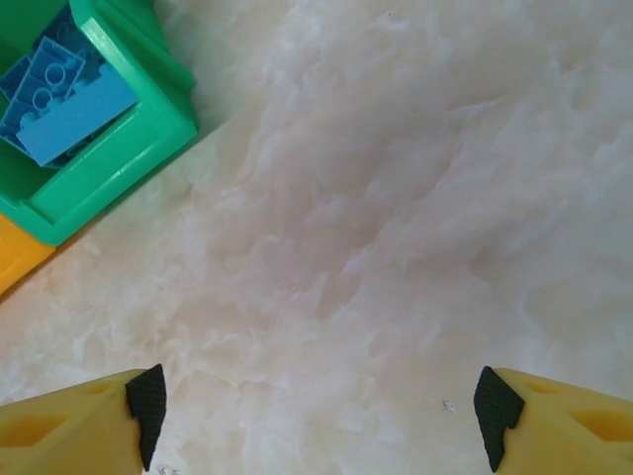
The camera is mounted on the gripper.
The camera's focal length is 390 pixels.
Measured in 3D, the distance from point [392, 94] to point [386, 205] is 5.4 centimeters.
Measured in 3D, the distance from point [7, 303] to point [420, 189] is 31.8 centimeters.
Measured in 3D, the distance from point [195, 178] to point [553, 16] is 19.3 centimeters.
